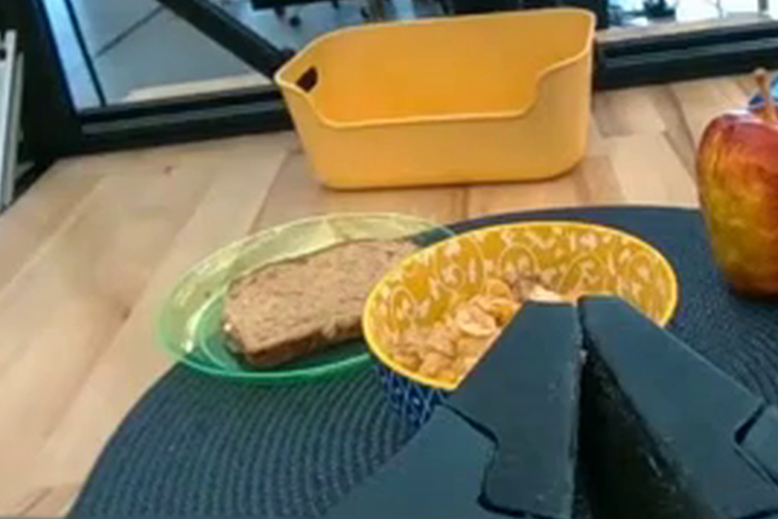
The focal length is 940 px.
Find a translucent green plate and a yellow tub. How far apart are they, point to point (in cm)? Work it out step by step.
Translucent green plate: at (193, 304), depth ≈ 49.8 cm
Yellow tub: at (406, 129), depth ≈ 58.9 cm
Difference across the image ≈ 14.1 cm
Depth difference = 58.9 - 49.8 = 9.1 cm
Total distance = √(difference across the image² + depth difference²) = √(14.1² + 9.1²) = 16.8 cm
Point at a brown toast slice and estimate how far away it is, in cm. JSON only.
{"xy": [298, 298], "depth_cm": 46.7}
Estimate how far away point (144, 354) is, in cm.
46.0
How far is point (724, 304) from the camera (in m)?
0.436
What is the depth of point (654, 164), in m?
0.604
